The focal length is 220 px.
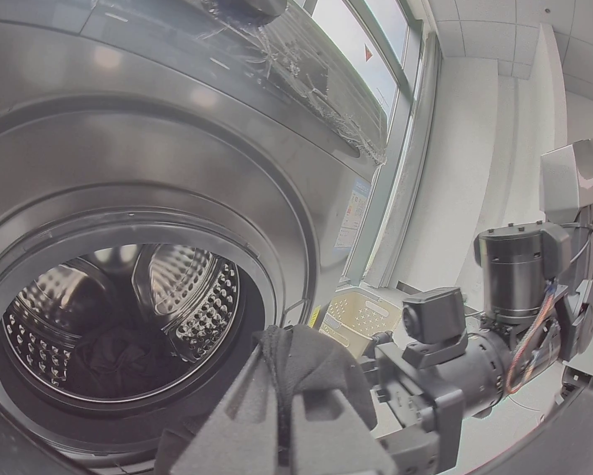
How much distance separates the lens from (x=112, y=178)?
3.92 inches

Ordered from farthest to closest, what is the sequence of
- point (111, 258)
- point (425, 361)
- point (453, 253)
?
1. point (453, 253)
2. point (111, 258)
3. point (425, 361)

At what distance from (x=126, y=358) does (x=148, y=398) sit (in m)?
0.077

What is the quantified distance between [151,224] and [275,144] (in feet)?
0.371

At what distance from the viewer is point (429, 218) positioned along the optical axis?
201.6 centimetres

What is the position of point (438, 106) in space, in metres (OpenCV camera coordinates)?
(1.558, -1.372, 1.865)

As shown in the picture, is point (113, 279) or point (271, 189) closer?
point (271, 189)

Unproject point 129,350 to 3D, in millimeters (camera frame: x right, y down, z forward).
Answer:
(-274, 195, 277)

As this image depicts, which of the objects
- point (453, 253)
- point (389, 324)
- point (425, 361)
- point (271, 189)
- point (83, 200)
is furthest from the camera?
point (453, 253)

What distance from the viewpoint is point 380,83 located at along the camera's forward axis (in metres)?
1.447

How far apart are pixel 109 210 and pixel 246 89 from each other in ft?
0.396

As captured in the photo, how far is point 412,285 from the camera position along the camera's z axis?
214.0 centimetres

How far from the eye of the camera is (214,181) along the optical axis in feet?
0.498

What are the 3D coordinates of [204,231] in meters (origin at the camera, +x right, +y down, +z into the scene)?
(-0.070, -0.004, 0.155)

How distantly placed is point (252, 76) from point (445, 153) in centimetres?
246.1

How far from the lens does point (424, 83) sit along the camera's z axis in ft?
5.496

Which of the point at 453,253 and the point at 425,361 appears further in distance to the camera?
the point at 453,253

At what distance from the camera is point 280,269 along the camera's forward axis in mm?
250

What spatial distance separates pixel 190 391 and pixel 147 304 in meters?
0.225

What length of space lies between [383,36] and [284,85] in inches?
71.92

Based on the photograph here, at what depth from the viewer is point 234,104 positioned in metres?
0.127

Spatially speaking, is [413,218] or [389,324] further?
[413,218]

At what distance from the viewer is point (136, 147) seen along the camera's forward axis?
10.2cm
